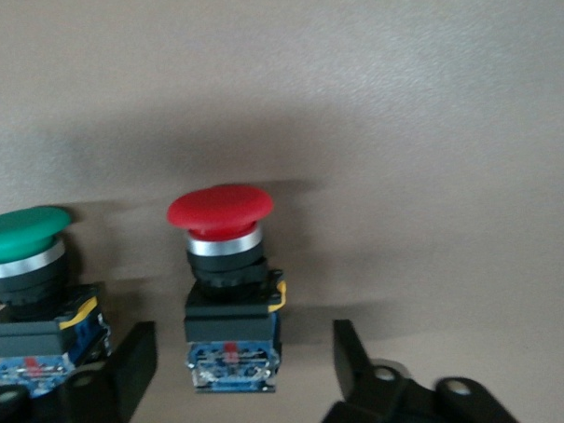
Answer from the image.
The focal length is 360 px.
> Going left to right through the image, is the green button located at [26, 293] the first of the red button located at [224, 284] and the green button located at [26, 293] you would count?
yes
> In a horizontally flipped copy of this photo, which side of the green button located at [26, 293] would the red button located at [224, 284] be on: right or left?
left
